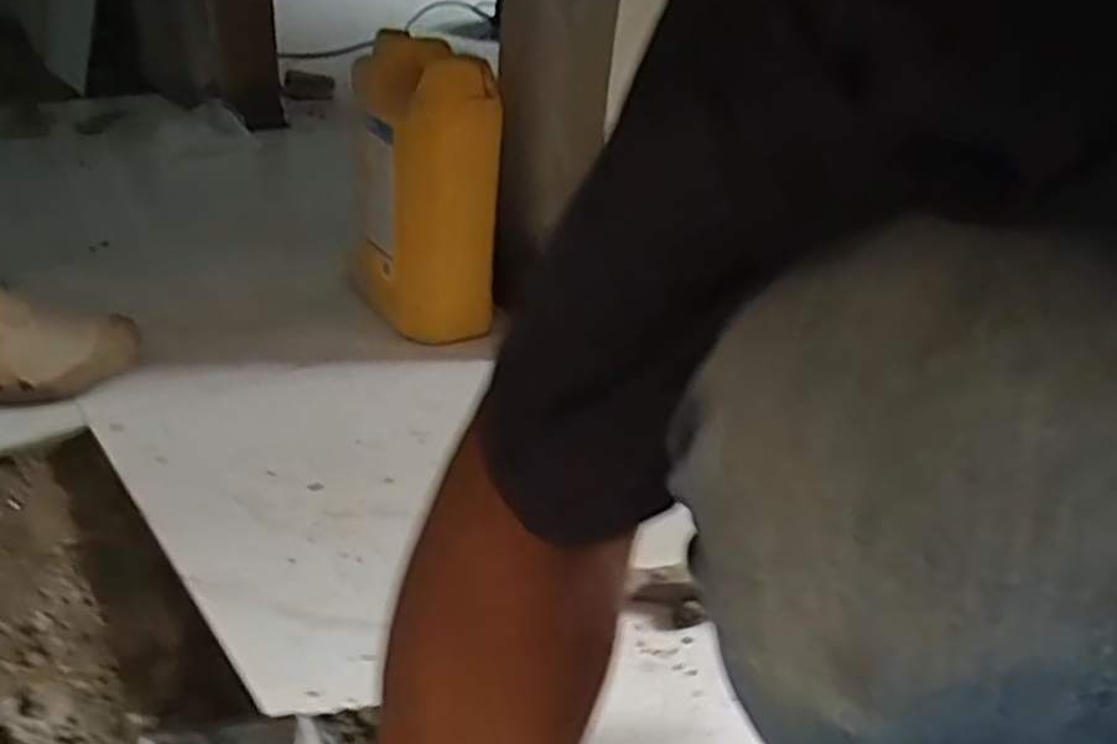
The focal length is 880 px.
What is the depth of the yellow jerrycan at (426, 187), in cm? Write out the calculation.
Edges: (426, 37), (426, 344)
True size ≈ 32.0 cm
Size in pixels = 344 - 37 = 307 px
Depth = focal length · true size / size in pixels = 880 · 32.0 / 307 = 91.7 cm
